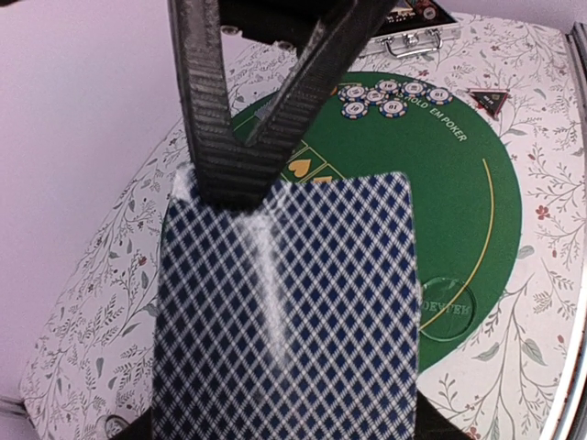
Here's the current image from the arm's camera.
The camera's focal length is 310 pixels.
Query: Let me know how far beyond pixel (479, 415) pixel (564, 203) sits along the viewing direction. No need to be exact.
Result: around 2 inches
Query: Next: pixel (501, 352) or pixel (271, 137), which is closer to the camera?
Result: pixel (271, 137)
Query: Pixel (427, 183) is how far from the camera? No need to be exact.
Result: around 13 inches
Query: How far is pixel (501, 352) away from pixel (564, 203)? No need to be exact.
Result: around 7 inches
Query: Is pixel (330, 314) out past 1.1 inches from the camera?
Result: yes
